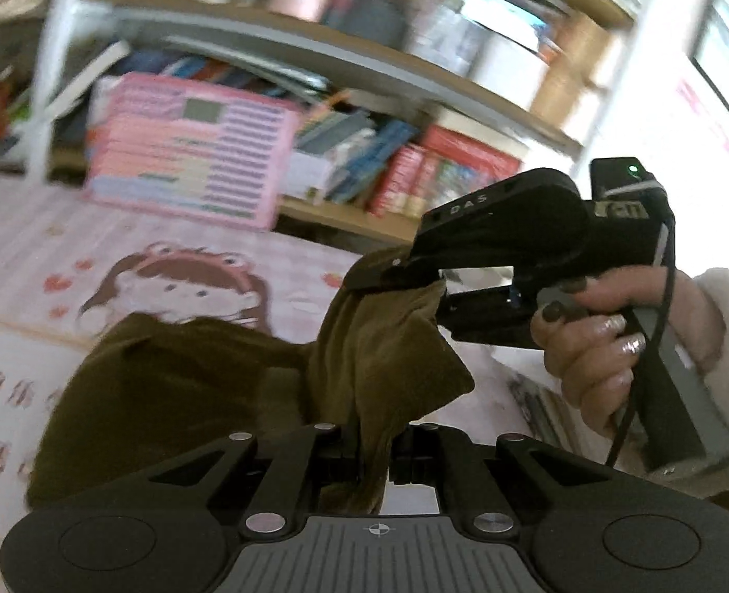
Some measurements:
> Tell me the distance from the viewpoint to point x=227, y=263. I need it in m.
~0.432 m
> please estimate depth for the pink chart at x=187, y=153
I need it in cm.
~51.2 cm
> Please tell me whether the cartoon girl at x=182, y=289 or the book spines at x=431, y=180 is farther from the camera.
the book spines
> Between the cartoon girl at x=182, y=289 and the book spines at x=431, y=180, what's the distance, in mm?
~474 mm
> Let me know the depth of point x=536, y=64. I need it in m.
~0.525 m
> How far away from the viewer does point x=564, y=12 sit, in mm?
~498 mm
